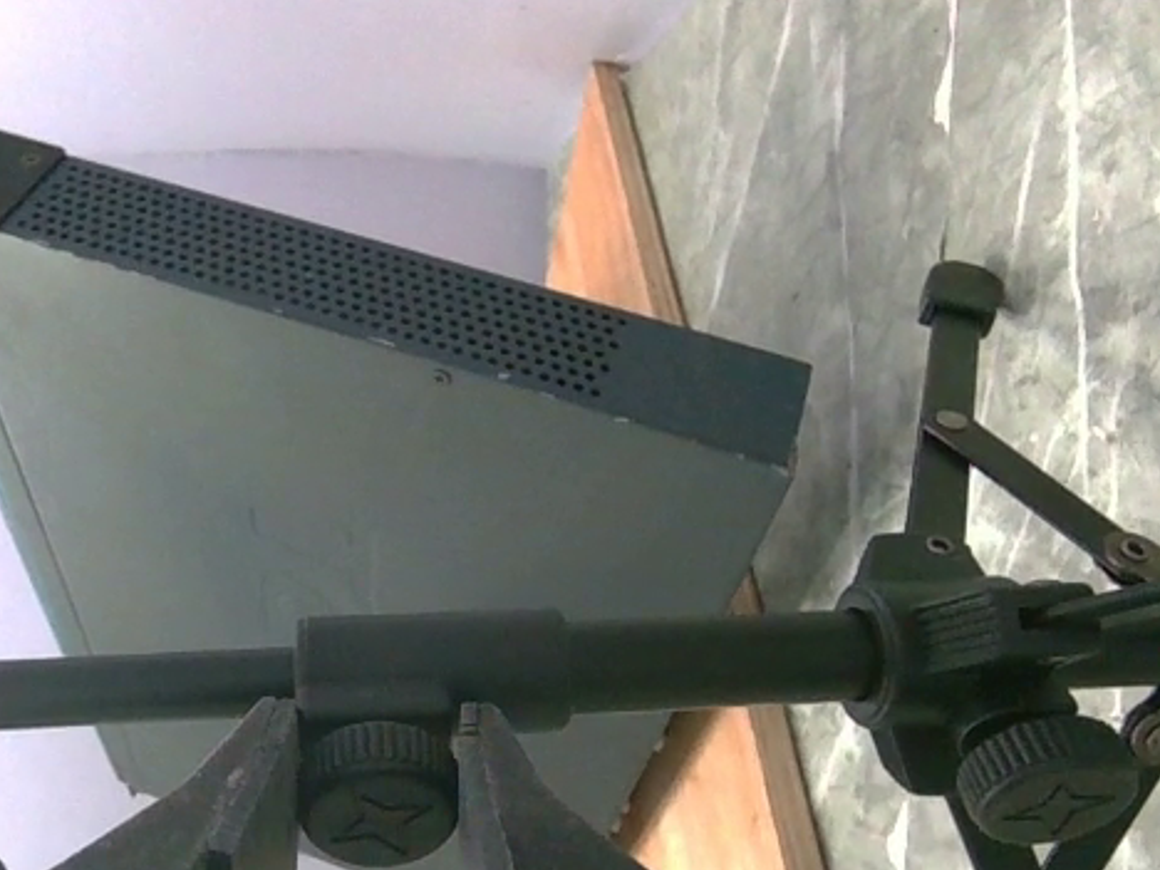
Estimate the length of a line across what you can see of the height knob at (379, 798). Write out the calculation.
Real span: about 1.9 cm
Edge pixels: (379, 722), (379, 868)
Span in pixels = 868 - 722 = 146 px
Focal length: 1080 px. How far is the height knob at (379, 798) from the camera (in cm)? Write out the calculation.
Depth = focal length * real span / span in pixels = 1080 * 1.9 / 146 = 14.1 cm
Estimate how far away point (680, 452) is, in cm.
29.3
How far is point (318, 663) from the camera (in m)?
0.149
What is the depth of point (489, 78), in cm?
60.2
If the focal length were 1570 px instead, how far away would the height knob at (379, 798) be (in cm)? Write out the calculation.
Depth = focal length * real span / span in pixels = 1570 * 1.9 / 146 = 20.4 cm
